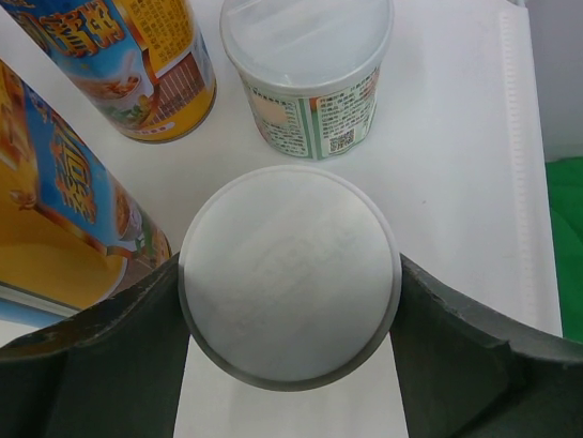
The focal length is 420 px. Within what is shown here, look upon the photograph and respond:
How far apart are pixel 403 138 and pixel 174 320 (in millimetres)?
146

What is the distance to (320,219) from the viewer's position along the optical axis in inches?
4.68

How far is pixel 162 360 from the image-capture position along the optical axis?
10.8cm

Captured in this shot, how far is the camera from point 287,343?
11.1 cm

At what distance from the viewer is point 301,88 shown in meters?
0.15

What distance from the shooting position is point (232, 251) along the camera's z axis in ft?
0.39

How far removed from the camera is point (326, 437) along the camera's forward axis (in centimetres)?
16.7

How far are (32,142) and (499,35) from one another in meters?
0.23

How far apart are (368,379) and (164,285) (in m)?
0.10

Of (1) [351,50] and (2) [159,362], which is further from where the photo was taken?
(1) [351,50]

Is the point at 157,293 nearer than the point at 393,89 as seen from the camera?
Yes

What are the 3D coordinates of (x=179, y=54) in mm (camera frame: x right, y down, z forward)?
(-49, -72, 182)

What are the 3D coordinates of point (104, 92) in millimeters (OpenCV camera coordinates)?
(-80, -54, 177)

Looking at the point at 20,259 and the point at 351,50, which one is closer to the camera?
the point at 20,259

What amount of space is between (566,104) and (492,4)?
262mm

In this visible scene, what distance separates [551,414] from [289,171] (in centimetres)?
8.7

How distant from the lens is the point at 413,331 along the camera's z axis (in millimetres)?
111

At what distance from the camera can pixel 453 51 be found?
0.23 m

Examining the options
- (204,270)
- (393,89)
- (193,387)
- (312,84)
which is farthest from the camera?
(393,89)

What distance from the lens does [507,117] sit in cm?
20.9

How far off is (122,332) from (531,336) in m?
0.08

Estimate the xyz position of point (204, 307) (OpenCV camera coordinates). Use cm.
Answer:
(-2.4, 2.4, 11.5)

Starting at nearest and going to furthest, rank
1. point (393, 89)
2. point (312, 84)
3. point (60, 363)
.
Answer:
point (60, 363) < point (312, 84) < point (393, 89)
